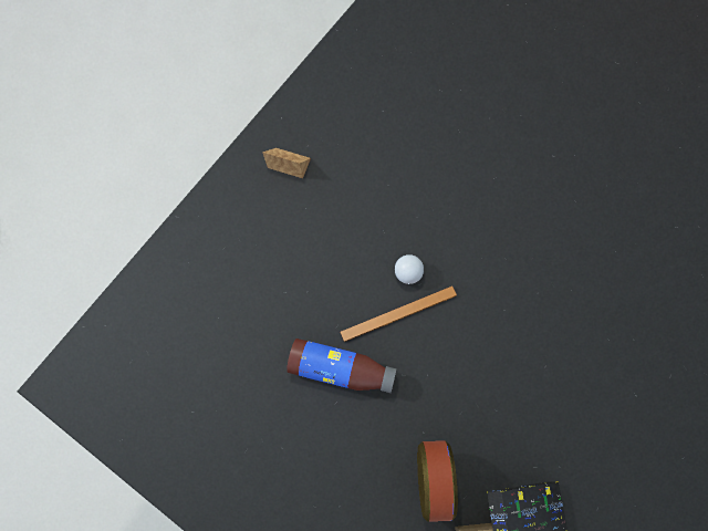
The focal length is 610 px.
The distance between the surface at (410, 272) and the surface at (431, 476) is 9.8 inches.
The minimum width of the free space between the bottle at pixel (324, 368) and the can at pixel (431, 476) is 2.7 inches.
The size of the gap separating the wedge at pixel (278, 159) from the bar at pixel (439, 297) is 8.9 inches.
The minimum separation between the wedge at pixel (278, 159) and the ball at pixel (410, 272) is 7.2 inches.
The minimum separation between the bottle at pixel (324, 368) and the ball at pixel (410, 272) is 4.2 inches.
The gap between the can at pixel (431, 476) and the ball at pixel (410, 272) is 7.8 inches.
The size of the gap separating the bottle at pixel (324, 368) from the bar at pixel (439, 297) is 0.7 inches.
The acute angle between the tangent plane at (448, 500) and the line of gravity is 62 degrees.
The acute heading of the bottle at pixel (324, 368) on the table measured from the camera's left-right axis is 14 degrees.
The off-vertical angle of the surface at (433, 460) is 60 degrees.
